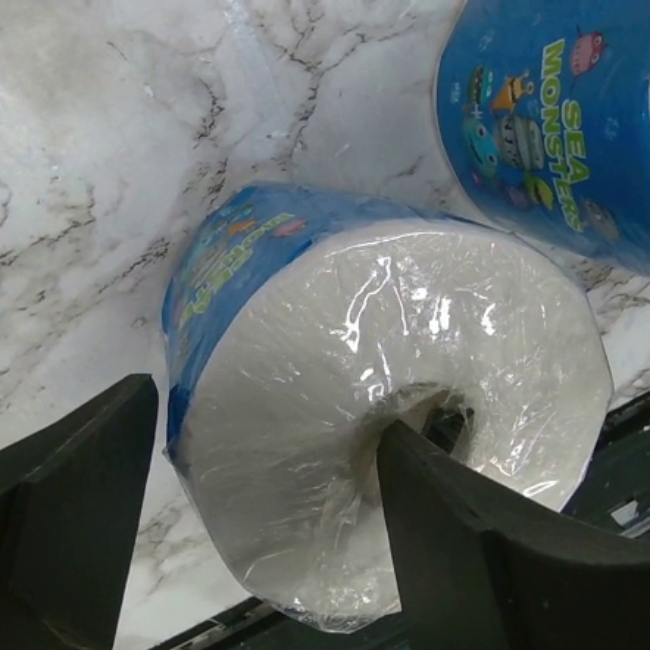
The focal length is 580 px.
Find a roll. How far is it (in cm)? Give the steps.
Location: (327, 316)
Edges: (184, 483), (546, 260)
Size in pixels = √((546 − 184)² + (483 − 260)²) = 425 px
Actual size ≈ 9.7 cm
Distance from the camera = focal length × actual size / size in pixels = 580 × 9.7 / 425 = 13.2 cm
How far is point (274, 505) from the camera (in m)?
0.14
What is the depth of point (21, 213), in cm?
19.5
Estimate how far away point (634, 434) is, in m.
0.30
